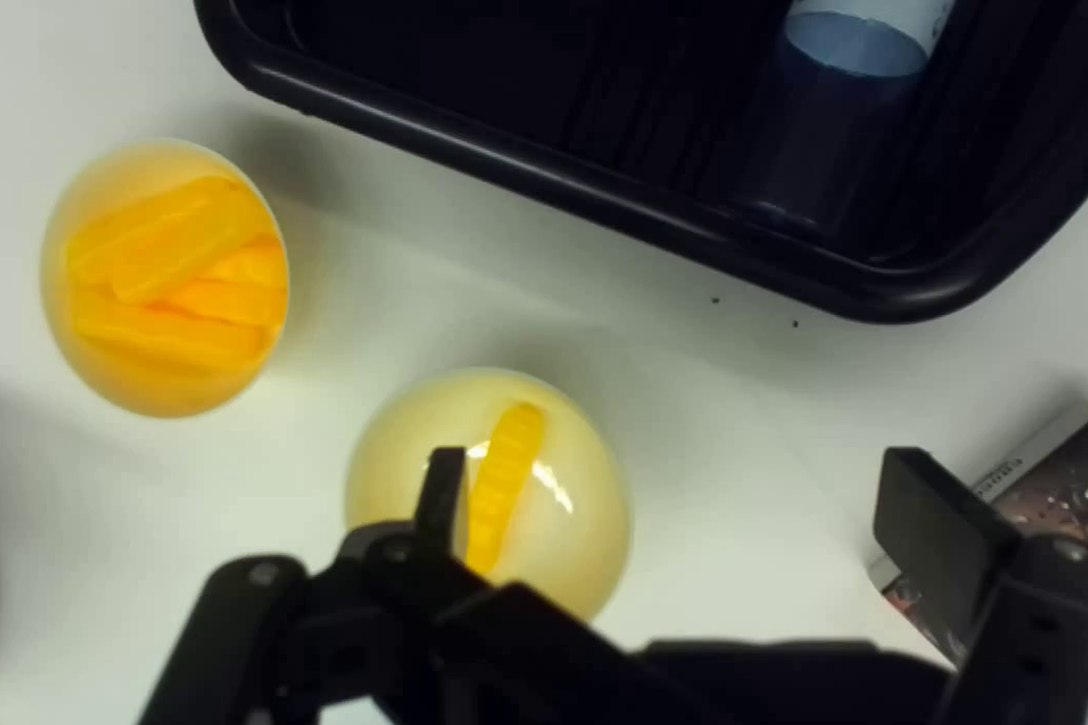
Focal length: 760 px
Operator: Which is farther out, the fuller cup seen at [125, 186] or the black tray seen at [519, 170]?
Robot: Looks like the fuller cup.
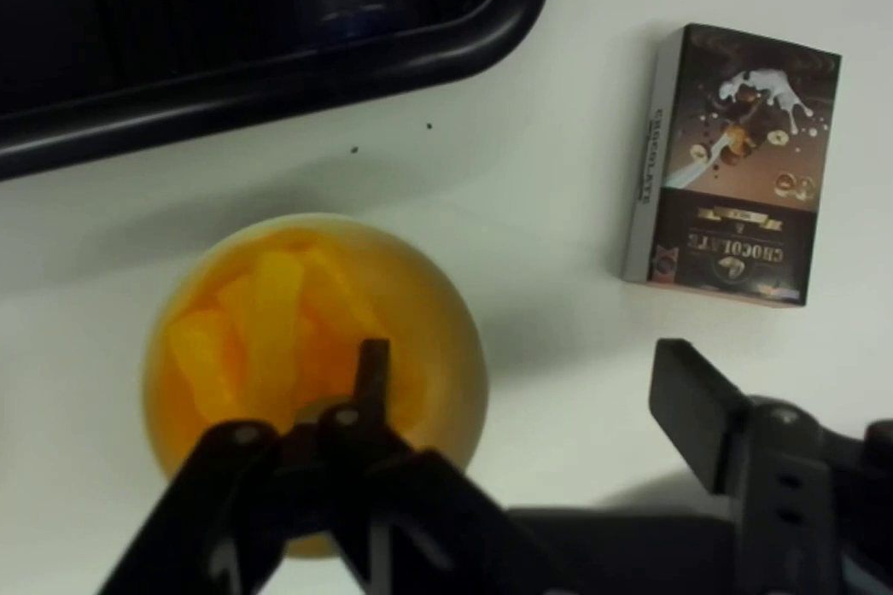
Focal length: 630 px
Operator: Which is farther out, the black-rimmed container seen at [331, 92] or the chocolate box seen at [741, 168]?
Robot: Looks like the chocolate box.
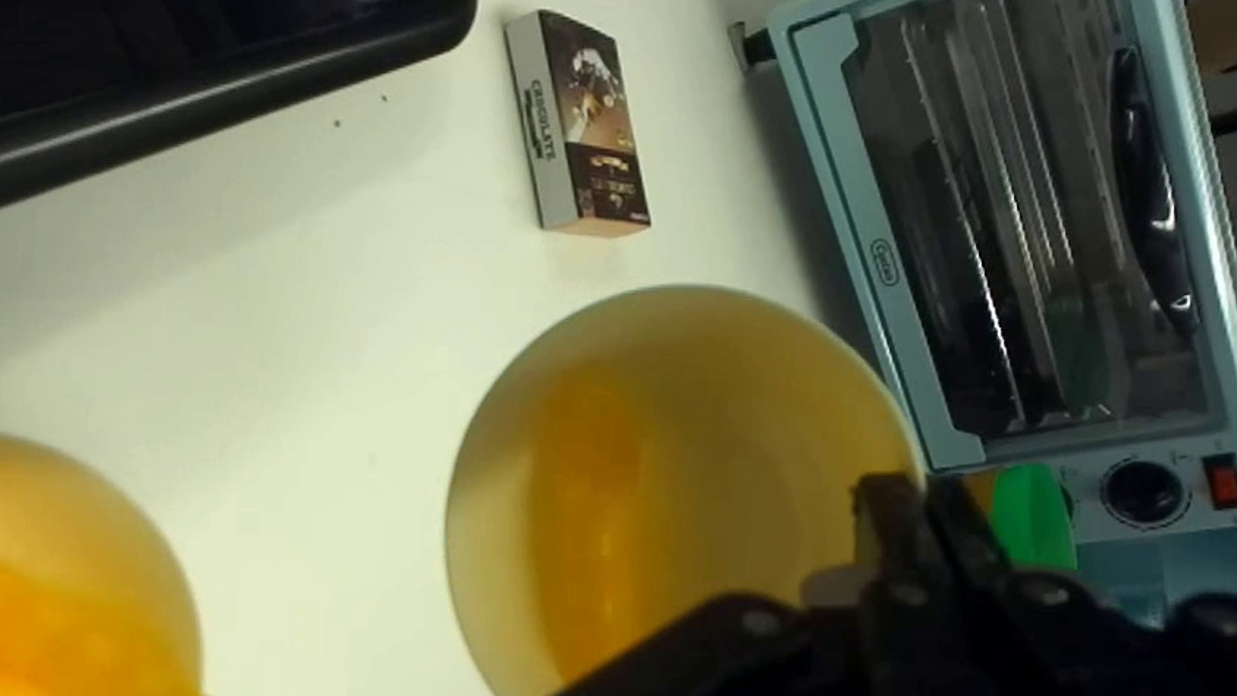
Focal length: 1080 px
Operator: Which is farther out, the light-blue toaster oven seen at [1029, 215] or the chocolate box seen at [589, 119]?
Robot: Looks like the light-blue toaster oven.
